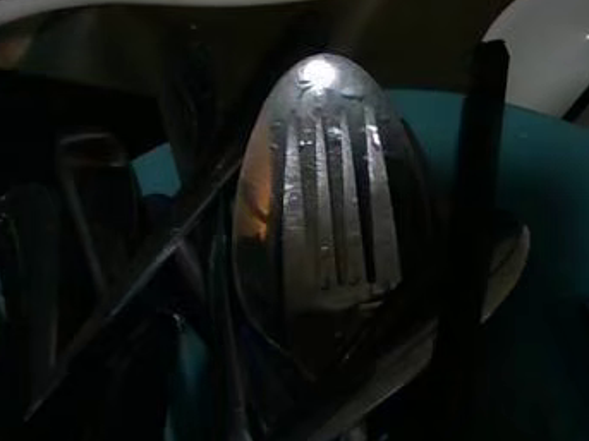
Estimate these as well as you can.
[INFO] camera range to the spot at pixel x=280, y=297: 13.2 cm.
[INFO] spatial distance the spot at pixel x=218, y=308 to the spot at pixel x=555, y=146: 7.2 cm.
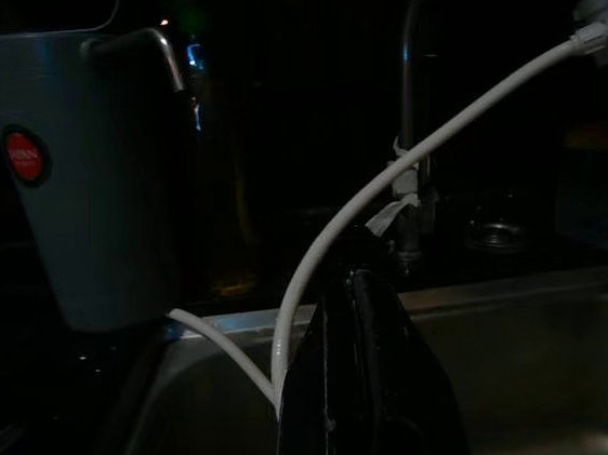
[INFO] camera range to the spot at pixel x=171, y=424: 35.9 cm.
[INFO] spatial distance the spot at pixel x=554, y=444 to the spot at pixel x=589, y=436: 3.9 cm.
